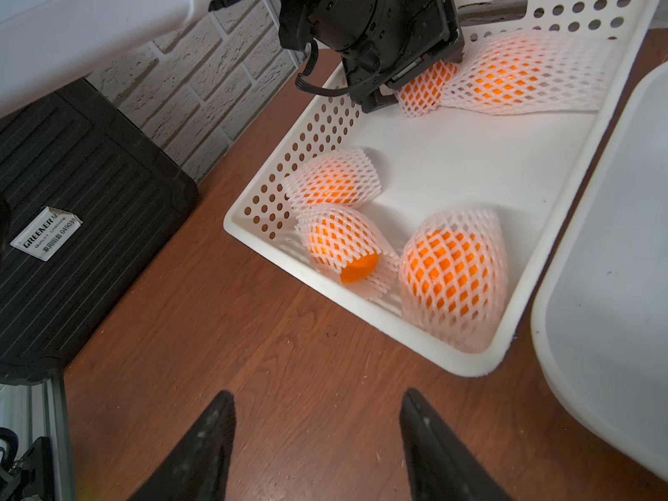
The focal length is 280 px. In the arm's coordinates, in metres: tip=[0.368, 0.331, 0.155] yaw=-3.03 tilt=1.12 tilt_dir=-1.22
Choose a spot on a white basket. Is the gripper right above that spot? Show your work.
White basket: at (313, 130)
Where the gripper would land: (407, 432)
Gap right in the image ≈ -0.052 m
Gap up in the image ≈ 0.282 m
Image right, in the arm's axes = (cos(yaw), sin(yaw)) = (cos(-3.03), sin(-3.03)) = (-0.994, -0.111)
Image up, in the arm's axes = (-sin(yaw), cos(yaw)) = (0.111, -0.994)
Move = gap right × image right + gap up × image up = -0.052 × (-0.994, -0.111) + 0.282 × (0.111, -0.994) = (0.083, -0.275) m
Target = tip + move = (0.368, 0.331) + (0.083, -0.275) = (0.451, 0.056) m
Length of the move = √(0.083² + (-0.275)²) = 0.287 m
Lined up (within 0.02 m)? 0.287 ≥ 0.02, so no
